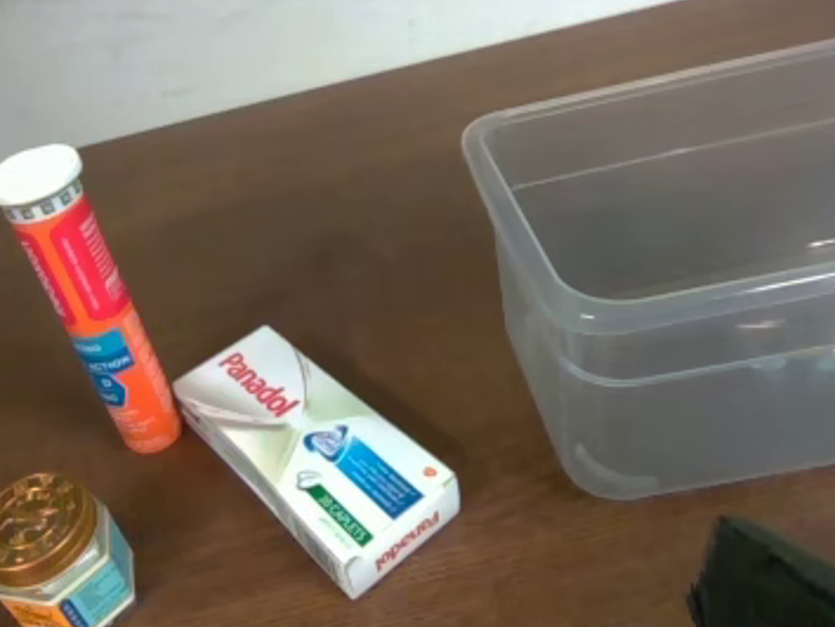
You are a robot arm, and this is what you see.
If I flick the slim orange tube sideways toward whichever left-or-right border of the image is closest, does it go left or right?

left

To get the slim orange tube out of the picture by the shortest sideways route, do I slide it left or right?

left

